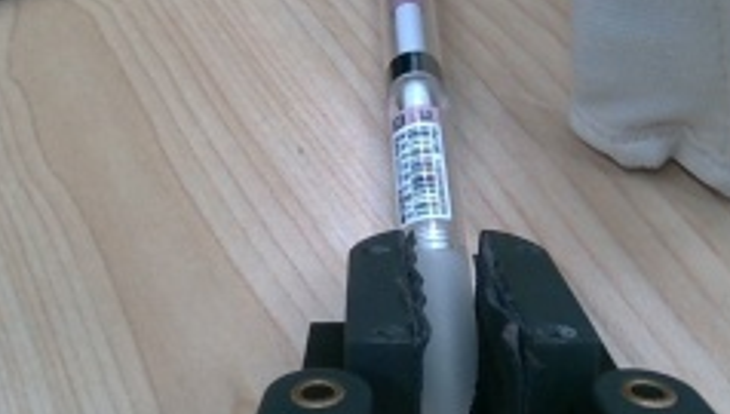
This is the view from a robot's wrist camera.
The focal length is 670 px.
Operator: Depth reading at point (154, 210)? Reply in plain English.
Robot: Estimated at 13.2 cm.
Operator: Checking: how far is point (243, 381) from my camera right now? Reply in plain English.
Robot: Depth: 11.0 cm.
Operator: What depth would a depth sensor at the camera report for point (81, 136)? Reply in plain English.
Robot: Point (81, 136) sits about 14.4 cm away.
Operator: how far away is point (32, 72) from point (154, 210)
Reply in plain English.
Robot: Around 5.3 cm, point to point.
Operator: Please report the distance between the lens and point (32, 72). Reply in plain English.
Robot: It's roughly 15.6 cm from the lens.
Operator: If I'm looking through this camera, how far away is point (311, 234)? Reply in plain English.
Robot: Its depth is about 12.6 cm.
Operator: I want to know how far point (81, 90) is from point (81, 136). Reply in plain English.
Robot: Around 1.4 cm, point to point.
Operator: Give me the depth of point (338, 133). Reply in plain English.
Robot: I'd estimate 13.9 cm.
